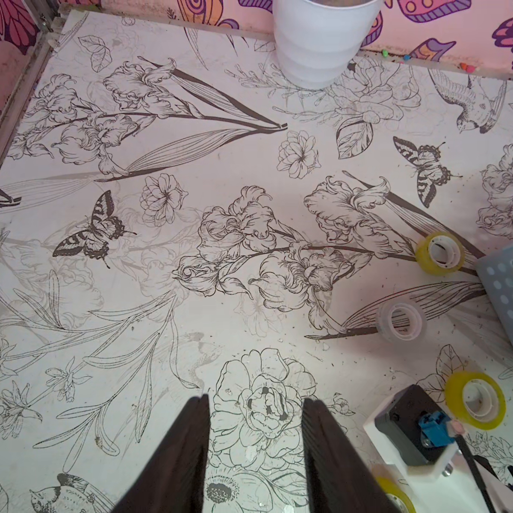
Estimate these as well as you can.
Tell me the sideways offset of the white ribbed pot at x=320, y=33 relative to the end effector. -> I'd say 6.7 cm to the right.
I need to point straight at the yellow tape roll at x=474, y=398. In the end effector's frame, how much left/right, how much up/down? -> It's 22.5 cm to the right and 17.4 cm down.
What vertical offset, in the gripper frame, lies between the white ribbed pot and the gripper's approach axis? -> Offset is 14.3 cm up.
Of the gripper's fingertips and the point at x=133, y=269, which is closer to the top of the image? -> The point at x=133, y=269 is nearer the top of the image than the gripper's fingertips.
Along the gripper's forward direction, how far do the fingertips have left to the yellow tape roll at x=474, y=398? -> Roughly 13.9 cm.
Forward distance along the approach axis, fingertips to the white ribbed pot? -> It's 30.7 cm.
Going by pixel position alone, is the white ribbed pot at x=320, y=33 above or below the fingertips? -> The white ribbed pot at x=320, y=33 appears above the fingertips in the image.
